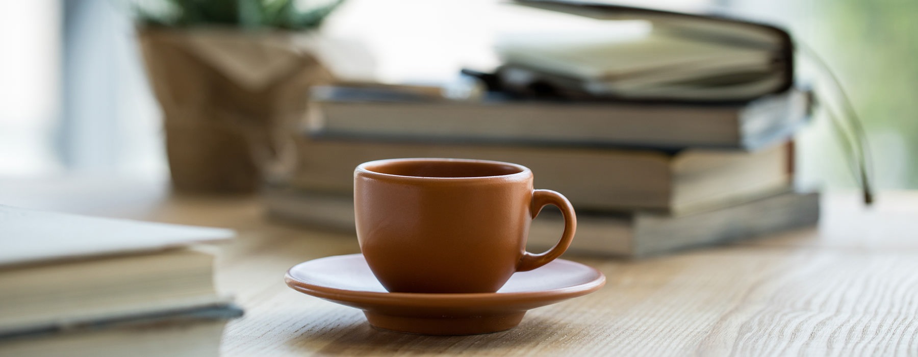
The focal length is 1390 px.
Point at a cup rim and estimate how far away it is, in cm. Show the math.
Position in the image: (508, 176)
Opposite edges: (357, 167), (532, 173)
Apparent size = √((532 − 357)² + (173 − 167)²) = 175 px
Physical size ≈ 7.7 cm
Depth = focal length × physical size / apparent size = 1390 × 7.7 / 175 = 61.2 cm
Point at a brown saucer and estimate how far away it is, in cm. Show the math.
Position in the image: (441, 306)
Opposite edges: (287, 284), (596, 290)
Apparent size = √((596 − 287)² + (290 − 284)²) = 309 px
Physical size ≈ 13.3 cm
Depth = focal length × physical size / apparent size = 1390 × 13.3 / 309 = 59.8 cm
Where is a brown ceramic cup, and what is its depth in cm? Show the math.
Position in the image: (450, 223)
Opposite edges: (356, 219), (575, 227)
Apparent size = √((575 − 356)² + (227 − 219)²) = 219 px
Physical size ≈ 9.4 cm
Depth = focal length × physical size / apparent size = 1390 × 9.4 / 219 = 59.7 cm
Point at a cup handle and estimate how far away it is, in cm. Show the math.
Position in the image: (564, 237)
Opposite edges: (539, 266), (560, 194)
Apparent size = √((560 − 539)² + (266 − 194)²) = 75 px
Physical size ≈ 3.4 cm
Depth = focal length × physical size / apparent size = 1390 × 3.4 / 75 = 63.0 cm
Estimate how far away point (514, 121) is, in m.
0.91
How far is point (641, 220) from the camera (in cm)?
83.1
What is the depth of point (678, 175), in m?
0.85
